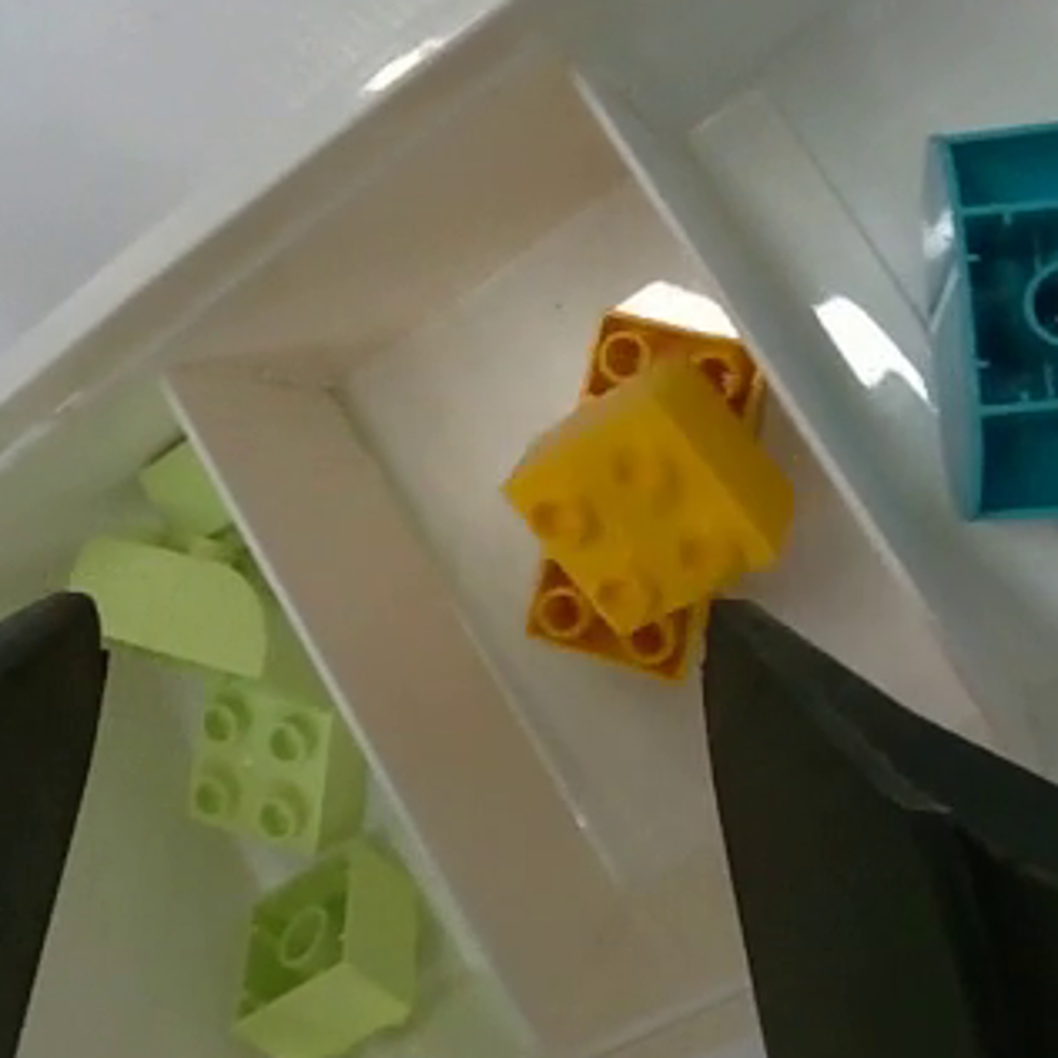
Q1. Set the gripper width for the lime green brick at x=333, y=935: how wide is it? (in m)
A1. 0.040

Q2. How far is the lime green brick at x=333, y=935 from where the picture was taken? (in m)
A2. 0.260

